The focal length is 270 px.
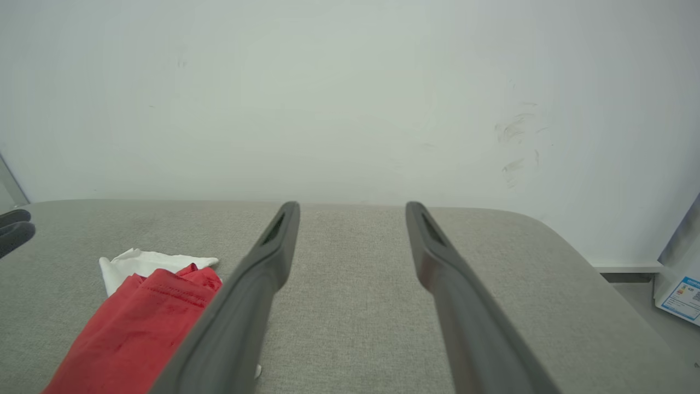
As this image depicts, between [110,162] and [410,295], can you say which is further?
[110,162]

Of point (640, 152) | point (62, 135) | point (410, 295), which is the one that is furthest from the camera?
point (62, 135)

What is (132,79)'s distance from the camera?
0.598m

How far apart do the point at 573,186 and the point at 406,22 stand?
0.556m

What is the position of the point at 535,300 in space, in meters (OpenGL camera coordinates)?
(0.217, -0.124, -0.303)

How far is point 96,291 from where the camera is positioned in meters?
0.306

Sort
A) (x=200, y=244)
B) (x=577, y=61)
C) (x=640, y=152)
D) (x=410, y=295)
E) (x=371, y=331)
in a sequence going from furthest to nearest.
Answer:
(x=640, y=152) > (x=577, y=61) > (x=200, y=244) > (x=410, y=295) > (x=371, y=331)

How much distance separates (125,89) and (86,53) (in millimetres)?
111

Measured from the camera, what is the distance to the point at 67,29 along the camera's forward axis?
0.557 meters

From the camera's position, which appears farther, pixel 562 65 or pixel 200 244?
pixel 562 65

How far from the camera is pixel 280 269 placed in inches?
3.29

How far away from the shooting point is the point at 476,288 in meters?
0.070

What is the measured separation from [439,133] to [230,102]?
18.92 inches

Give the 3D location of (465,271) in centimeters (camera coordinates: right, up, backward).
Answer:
(3.3, -2.2, -7.5)

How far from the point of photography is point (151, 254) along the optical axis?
361mm

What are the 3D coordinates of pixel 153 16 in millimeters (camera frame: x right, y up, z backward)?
(-405, 370, -538)

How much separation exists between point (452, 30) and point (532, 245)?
420 mm

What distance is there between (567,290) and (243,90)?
26.39 inches

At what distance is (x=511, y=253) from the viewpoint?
0.379 meters

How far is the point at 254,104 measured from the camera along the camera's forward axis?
604 millimetres

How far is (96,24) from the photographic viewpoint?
55.0cm

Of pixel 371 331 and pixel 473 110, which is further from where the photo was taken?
pixel 473 110

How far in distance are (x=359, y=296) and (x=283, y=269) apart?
0.237 metres
